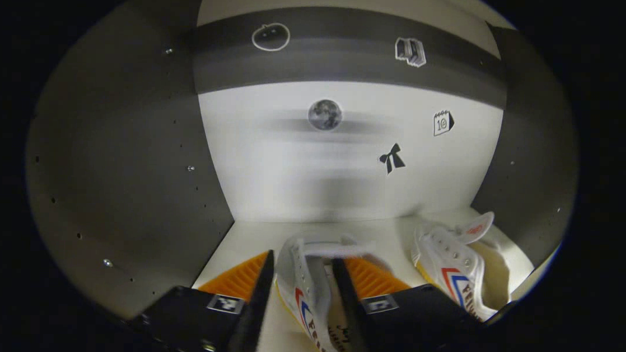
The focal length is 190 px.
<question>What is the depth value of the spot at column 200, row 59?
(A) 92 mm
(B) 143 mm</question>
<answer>(B) 143 mm</answer>
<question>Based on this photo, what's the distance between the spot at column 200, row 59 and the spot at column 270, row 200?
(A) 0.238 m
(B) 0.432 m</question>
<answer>(A) 0.238 m</answer>
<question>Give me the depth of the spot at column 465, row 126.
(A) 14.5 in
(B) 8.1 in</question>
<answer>(B) 8.1 in</answer>
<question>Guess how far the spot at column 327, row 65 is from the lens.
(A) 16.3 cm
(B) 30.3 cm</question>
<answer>(A) 16.3 cm</answer>
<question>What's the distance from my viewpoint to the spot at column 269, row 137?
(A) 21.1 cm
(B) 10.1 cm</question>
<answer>(A) 21.1 cm</answer>
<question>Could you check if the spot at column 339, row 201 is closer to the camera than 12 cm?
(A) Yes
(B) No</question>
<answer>(B) No</answer>
